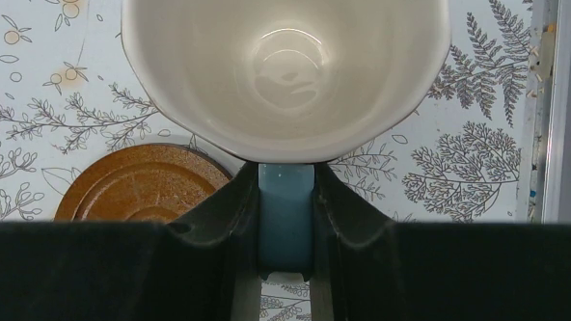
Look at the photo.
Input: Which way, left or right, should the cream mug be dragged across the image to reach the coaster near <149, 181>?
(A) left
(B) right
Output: A
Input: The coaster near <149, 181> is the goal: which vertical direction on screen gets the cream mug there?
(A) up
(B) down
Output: B
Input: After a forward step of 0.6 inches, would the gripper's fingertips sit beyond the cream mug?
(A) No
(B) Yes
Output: A
